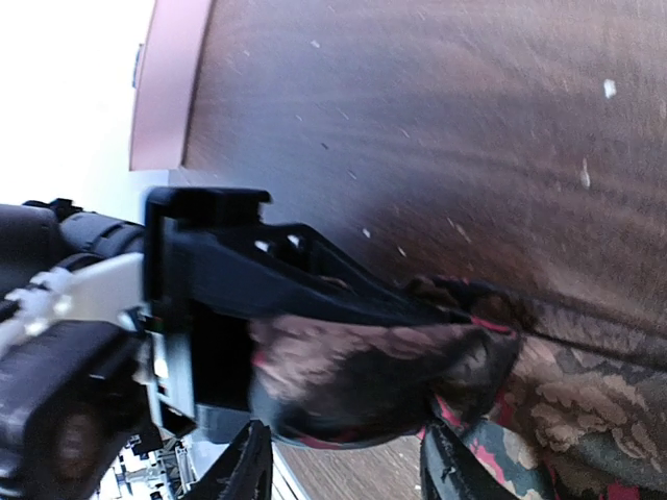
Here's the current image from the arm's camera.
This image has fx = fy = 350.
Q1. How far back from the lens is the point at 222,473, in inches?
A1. approximately 2.5 in

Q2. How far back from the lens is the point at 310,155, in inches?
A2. approximately 7.4 in

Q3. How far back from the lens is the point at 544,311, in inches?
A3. approximately 3.5 in

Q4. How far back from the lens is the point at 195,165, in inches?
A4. approximately 16.3 in

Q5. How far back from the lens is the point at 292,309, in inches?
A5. approximately 3.7 in

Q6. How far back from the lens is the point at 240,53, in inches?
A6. approximately 11.2 in

